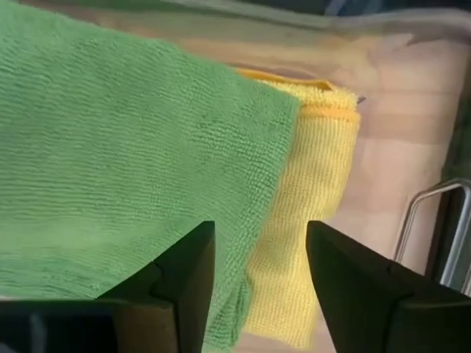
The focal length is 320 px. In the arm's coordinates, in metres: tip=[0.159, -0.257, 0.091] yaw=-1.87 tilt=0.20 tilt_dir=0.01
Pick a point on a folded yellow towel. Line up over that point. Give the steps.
Folded yellow towel: pixel (306, 212)
Where the gripper would land: (261, 197)
Gap right in the image ~ 0.026 m
Gap up in the image ~ -0.012 m
Image right, in the arm's axes = (cos(yaw), sin(yaw)) = (cos(-1.87), sin(-1.87)) = (-0.295, -0.956)
Image up, in the arm's axes = (-sin(yaw), cos(yaw)) = (0.956, -0.295)
Move = gap right * image right + gap up * image up = 0.026 * (-0.295, -0.956) + (-0.012) * (0.956, -0.295) = (-0.019, -0.021) m
New position = tip + move = (0.159, -0.257) + (-0.019, -0.021) = (0.140, -0.278) m
Distance to move = sqrt((-0.019)**2 + (-0.021)**2) = 0.028 m
Lined up already (within 0.02 m)? 0.028 >= 0.02, so no
